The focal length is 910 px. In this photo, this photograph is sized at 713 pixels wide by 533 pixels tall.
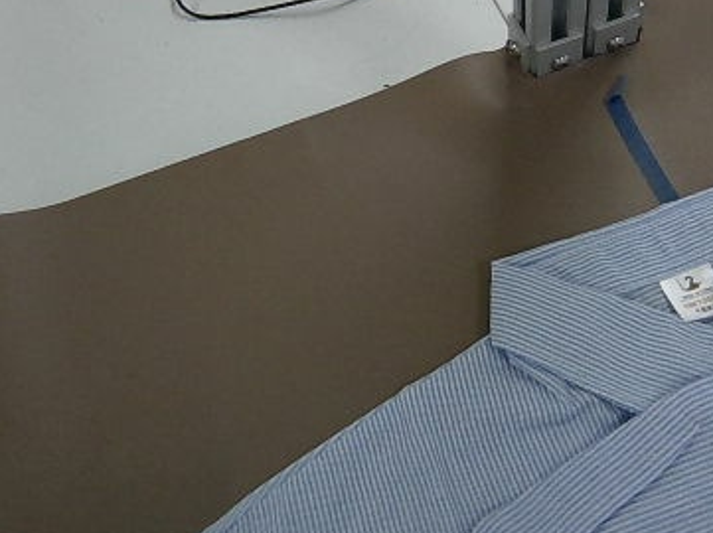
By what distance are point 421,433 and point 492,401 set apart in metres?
0.034

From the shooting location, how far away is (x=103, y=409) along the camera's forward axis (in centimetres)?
44.2

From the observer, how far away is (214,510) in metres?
0.411

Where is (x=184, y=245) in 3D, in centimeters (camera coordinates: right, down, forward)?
(-9.0, -1.1, 48.0)

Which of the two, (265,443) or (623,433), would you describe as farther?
(265,443)

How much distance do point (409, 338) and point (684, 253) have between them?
0.136 meters

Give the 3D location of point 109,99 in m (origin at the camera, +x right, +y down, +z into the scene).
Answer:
(-0.185, -0.125, 0.682)

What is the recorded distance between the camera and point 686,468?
0.380m

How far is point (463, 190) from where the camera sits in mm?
469

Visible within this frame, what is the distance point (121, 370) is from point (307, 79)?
0.956 feet

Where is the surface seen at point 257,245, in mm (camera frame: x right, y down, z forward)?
(-51, -11, 473)

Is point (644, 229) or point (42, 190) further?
point (42, 190)

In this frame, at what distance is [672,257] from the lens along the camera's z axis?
430 mm

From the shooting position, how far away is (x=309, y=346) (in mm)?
441

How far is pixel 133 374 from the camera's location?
0.449m

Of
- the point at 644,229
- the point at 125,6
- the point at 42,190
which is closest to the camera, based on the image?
the point at 644,229

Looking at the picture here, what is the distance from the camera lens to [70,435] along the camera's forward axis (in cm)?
43.9

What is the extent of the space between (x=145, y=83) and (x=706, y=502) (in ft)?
1.610

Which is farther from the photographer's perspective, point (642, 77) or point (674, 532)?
point (642, 77)

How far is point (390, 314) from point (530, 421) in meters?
0.084

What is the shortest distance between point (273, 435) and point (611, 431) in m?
0.150

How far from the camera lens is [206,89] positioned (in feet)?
2.205

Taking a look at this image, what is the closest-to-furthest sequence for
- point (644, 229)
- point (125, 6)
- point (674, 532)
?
point (674, 532) → point (644, 229) → point (125, 6)
